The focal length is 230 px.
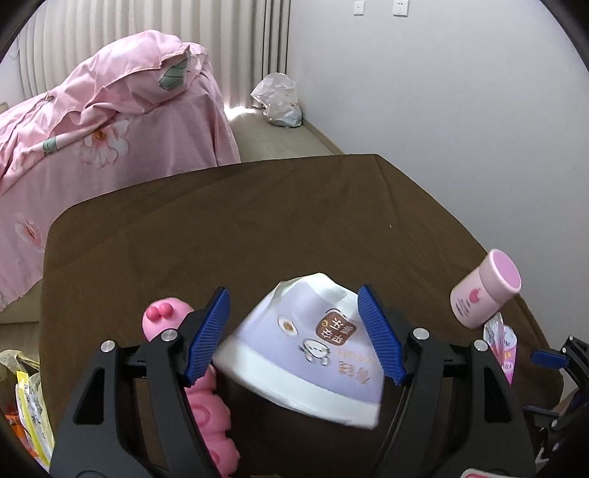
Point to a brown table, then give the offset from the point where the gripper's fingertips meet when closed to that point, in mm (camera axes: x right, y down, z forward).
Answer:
(257, 228), offset (-32, -41, 82)

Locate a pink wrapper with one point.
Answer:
(502, 346)

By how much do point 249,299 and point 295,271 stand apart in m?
0.045

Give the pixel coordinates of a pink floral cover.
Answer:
(110, 121)

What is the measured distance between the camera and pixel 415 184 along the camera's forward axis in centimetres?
34.0

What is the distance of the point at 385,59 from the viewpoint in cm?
70.4

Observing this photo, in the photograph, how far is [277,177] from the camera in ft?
0.927

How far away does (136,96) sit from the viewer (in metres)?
0.212

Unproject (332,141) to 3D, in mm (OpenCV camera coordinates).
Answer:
(264, -598, 1351)

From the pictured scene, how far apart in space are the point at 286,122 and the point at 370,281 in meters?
1.659

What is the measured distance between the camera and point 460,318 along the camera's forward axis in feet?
0.531

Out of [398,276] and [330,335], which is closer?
[330,335]

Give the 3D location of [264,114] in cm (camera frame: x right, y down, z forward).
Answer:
(-20.8, -92.7, 155.6)

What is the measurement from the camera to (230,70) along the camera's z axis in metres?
1.570

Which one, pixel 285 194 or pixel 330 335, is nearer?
pixel 330 335

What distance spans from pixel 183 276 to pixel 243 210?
3.70 inches

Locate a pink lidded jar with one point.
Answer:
(485,294)

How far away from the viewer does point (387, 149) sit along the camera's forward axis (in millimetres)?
942

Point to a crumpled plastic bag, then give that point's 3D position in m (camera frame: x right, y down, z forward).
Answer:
(279, 99), at (-0.091, -1.023, 1.484)

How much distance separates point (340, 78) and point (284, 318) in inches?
53.79

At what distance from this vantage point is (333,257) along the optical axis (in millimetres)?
200

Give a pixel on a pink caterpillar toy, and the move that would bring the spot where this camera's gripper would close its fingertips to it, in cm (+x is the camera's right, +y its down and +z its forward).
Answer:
(206,415), offset (-4.2, 5.4, -5.1)

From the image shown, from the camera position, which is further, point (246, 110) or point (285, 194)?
point (246, 110)
